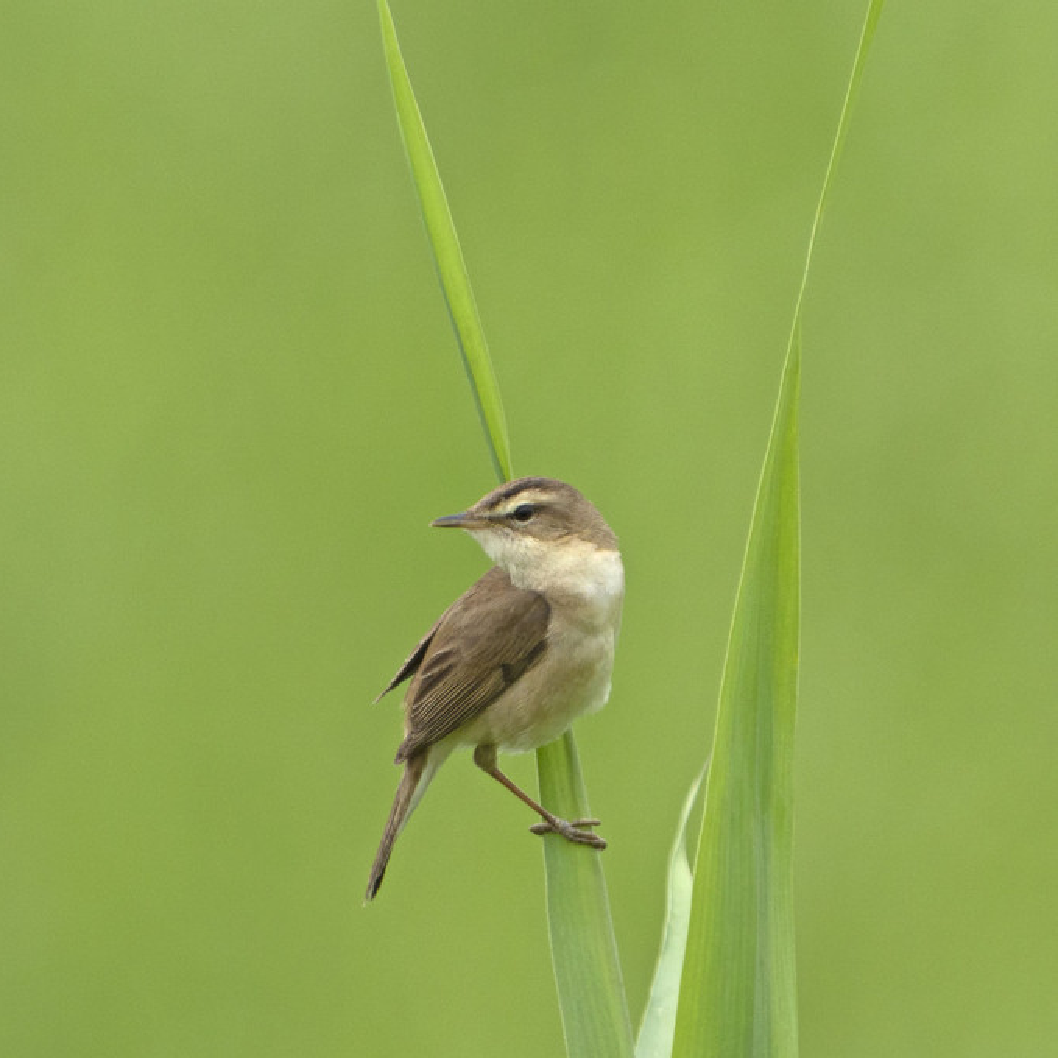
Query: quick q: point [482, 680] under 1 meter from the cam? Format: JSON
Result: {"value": true}
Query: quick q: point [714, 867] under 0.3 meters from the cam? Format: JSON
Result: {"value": false}
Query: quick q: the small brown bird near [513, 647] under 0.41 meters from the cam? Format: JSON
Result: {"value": false}
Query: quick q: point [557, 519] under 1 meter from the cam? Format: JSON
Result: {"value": true}
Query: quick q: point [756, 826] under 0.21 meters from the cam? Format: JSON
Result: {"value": false}
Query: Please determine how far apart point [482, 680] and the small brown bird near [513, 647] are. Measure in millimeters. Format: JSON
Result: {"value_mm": 12}
